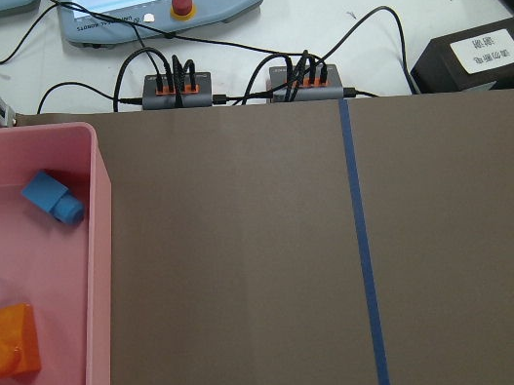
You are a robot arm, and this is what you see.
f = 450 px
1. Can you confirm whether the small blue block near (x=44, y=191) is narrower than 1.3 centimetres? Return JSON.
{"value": false}
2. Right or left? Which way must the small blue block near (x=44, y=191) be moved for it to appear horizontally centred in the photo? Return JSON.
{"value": "right"}
